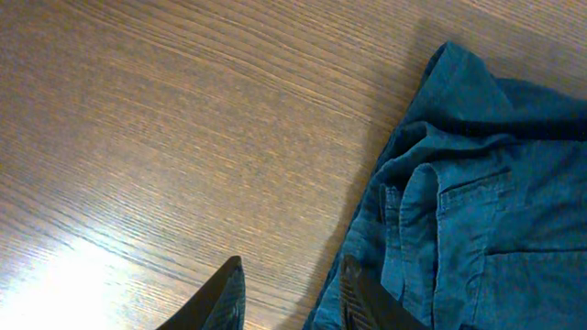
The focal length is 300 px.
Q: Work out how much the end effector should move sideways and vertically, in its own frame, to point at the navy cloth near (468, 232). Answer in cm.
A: right by 12.8, down by 6.7
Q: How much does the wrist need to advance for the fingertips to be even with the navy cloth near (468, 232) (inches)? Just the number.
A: 4.1
